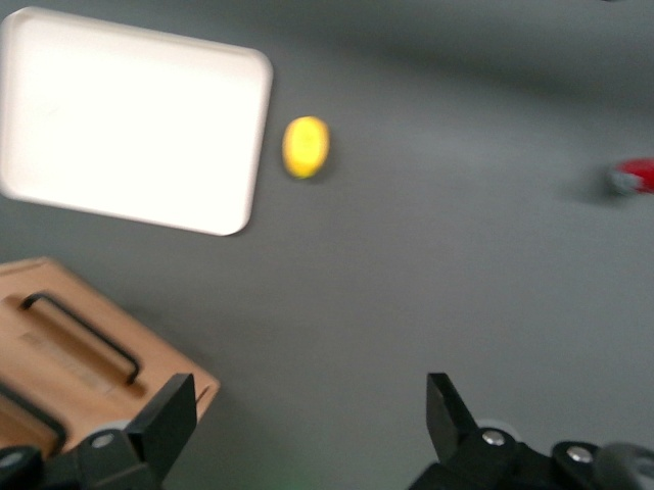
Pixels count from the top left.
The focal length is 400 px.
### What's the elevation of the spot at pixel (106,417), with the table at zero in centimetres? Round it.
20

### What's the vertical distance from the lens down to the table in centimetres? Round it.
60

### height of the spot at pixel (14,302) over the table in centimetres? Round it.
13

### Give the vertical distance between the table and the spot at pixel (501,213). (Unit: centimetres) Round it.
0

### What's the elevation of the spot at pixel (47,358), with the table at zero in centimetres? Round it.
18

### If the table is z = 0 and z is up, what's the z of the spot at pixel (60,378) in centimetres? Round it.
19

